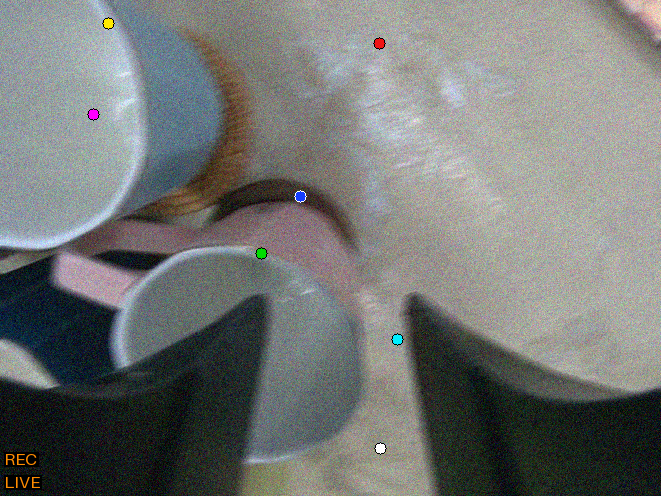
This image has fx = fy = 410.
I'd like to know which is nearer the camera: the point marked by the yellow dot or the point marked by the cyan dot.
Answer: The point marked by the yellow dot
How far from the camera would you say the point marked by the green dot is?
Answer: 109 millimeters
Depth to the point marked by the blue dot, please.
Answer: 229 millimeters
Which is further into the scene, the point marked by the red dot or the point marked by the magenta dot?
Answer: The point marked by the red dot
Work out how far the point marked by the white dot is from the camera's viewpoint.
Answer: 292 millimeters
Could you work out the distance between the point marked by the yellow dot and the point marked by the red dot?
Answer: 143 millimeters
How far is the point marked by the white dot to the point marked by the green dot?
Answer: 236 millimeters
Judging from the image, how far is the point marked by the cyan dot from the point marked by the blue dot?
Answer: 111 millimeters
